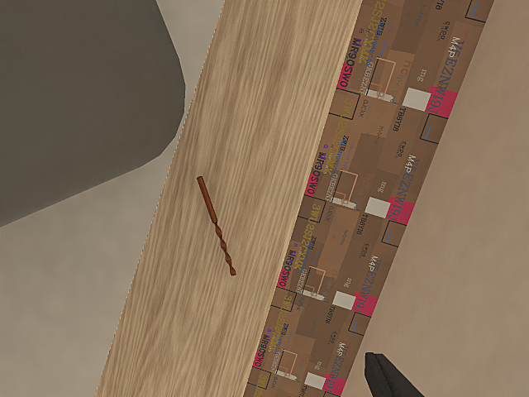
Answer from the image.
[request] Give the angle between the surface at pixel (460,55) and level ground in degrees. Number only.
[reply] 0
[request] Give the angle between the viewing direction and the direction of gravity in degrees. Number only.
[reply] 18
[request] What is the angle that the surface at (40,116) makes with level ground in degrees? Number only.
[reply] 90
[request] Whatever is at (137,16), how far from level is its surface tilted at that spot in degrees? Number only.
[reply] 90
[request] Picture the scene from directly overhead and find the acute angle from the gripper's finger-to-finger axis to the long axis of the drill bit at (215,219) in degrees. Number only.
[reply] 74
